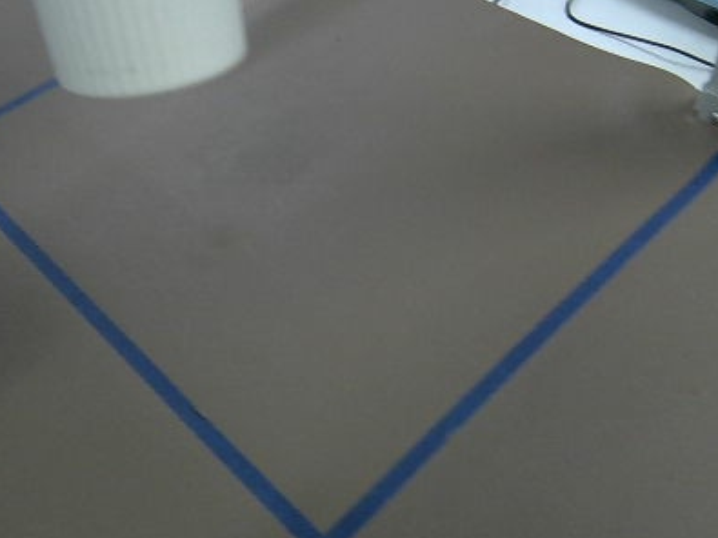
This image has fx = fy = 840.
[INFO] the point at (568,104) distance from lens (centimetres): 58.2
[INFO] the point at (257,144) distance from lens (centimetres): 56.5
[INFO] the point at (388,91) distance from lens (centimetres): 59.8
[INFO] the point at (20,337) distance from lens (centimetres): 45.9
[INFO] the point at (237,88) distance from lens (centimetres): 60.7
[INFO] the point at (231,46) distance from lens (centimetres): 39.0
